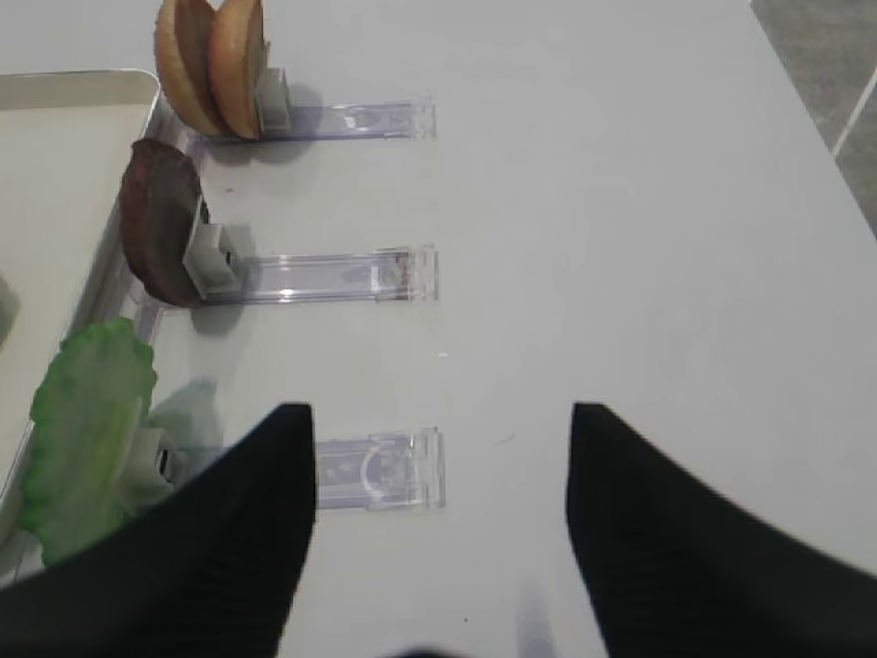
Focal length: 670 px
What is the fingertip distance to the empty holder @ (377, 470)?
7.8 in.
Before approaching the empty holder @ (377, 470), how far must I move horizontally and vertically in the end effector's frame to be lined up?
Left by 1.1 in / down by 4.3 in.
